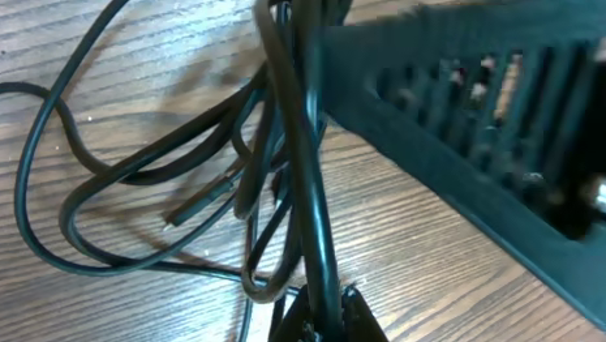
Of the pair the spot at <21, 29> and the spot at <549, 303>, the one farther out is the spot at <549, 303>.
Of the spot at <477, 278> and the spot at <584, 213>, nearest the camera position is the spot at <584, 213>.
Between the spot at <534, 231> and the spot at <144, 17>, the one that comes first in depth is the spot at <534, 231>.
